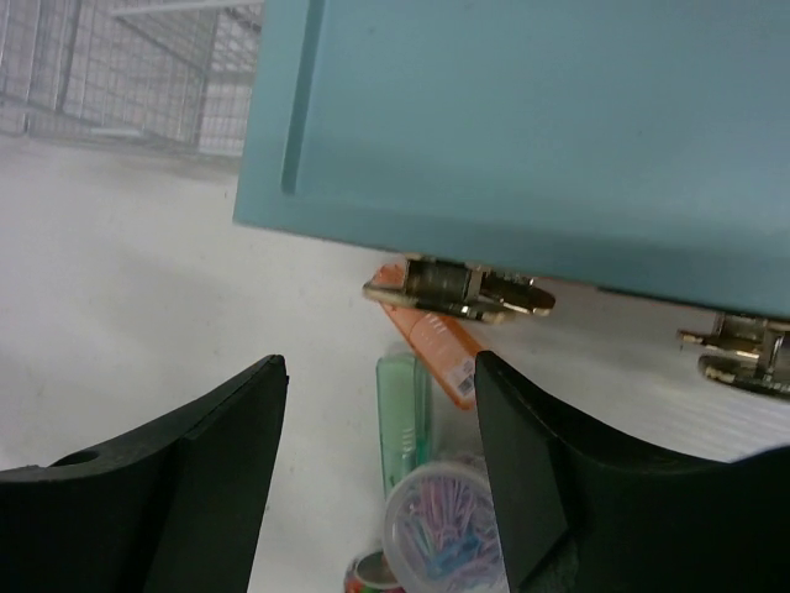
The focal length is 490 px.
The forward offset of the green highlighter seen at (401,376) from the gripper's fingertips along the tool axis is 4.8 cm.
